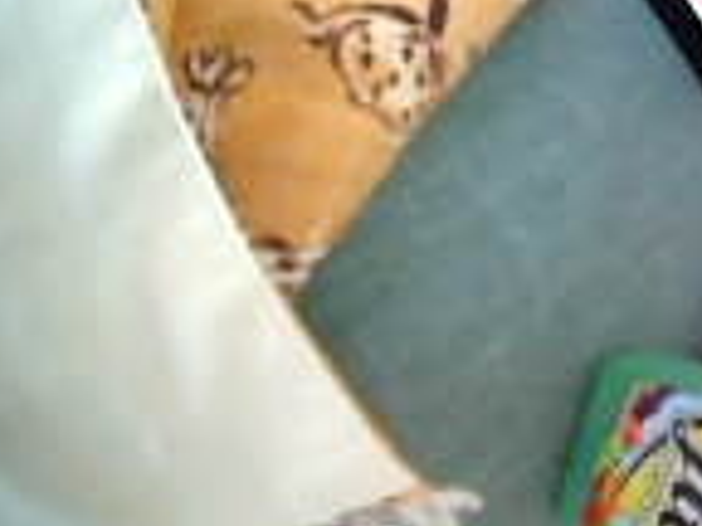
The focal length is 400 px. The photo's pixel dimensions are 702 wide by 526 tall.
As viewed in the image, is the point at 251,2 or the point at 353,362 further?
the point at 353,362

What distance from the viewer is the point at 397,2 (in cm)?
9.2

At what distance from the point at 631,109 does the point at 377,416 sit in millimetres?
160

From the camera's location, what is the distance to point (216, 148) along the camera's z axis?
3.61 inches

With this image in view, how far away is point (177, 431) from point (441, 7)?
12.9 cm

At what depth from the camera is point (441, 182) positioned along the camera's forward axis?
0.127 m

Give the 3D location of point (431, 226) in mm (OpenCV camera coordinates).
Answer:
(26, -11, 127)

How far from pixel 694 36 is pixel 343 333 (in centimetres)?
22.3

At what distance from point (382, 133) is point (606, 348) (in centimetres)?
12.4

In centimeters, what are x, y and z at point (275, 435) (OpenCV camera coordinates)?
(-1.7, 4.0, 8.6)

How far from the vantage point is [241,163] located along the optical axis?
0.092m

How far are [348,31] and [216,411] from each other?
3.86 inches

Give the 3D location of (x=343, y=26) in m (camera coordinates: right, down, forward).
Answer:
(-0.003, -0.061, 0.092)

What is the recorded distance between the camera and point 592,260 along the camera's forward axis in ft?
0.444

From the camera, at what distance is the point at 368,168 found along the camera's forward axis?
0.323 feet

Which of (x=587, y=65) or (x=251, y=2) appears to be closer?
(x=251, y=2)

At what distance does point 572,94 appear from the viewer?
0.433 feet

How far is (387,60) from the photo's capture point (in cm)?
9.4

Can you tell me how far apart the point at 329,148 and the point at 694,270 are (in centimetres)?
18.0

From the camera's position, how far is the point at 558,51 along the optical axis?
0.131 m
